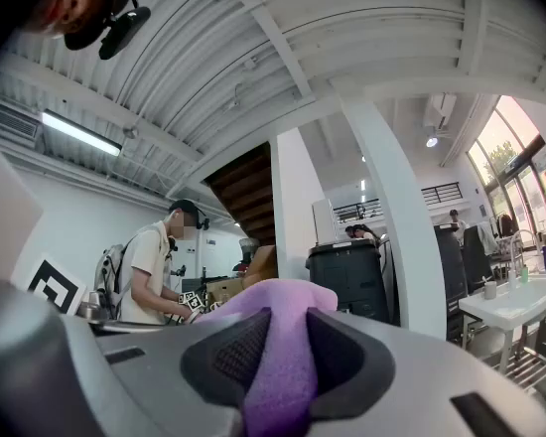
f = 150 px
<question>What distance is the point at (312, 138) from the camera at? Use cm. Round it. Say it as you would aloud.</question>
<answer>Three hundred seventy-four centimetres.</answer>
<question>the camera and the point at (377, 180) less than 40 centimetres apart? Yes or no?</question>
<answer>No.</answer>
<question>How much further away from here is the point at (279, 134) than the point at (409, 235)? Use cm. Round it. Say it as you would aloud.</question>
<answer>One hundred six centimetres.</answer>
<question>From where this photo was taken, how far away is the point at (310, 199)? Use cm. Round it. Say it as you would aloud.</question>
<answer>Two hundred twenty-nine centimetres.</answer>
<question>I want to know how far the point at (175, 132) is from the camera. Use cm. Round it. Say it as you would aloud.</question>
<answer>One hundred seventy centimetres.</answer>
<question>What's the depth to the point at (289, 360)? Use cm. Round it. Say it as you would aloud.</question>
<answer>Eight centimetres.</answer>
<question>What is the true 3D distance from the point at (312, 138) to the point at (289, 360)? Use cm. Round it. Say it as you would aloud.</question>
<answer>Four hundred forty-one centimetres.</answer>
